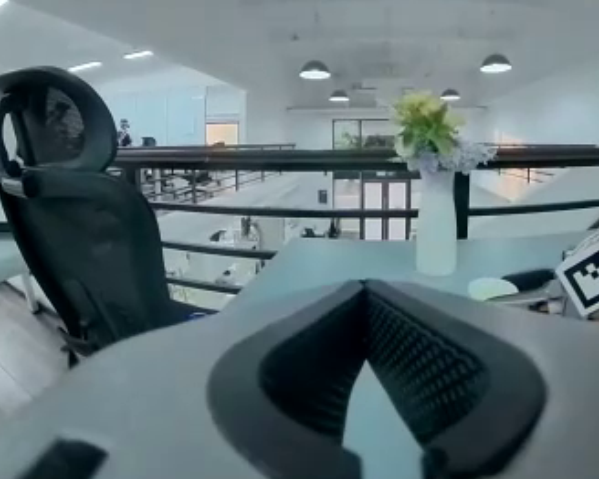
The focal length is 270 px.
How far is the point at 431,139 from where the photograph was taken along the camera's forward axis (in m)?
0.442

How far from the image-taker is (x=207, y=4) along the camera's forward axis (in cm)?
301.6

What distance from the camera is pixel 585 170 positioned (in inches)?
74.11

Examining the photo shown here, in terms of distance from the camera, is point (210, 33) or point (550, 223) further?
point (210, 33)

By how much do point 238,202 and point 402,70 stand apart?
4.518 metres

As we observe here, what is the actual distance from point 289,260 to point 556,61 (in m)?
5.496

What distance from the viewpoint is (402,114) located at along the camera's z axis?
1.438ft

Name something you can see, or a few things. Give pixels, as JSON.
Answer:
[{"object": "black office chair", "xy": [75, 216]}]

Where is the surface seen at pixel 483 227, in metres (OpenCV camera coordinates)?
(1.699, -0.024, 2.273)

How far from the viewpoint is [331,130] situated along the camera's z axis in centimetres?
676.2

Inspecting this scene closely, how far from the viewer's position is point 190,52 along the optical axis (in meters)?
3.315

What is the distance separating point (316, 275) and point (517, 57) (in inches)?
244.13

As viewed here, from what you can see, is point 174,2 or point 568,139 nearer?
point 174,2

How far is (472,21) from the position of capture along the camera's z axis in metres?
3.250

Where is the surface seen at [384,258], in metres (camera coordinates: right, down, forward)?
(0.216, 0.056, 0.711)

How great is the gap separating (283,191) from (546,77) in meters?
5.935

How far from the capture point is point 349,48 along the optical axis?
15.898 feet

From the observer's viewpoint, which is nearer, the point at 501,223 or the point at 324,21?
the point at 501,223
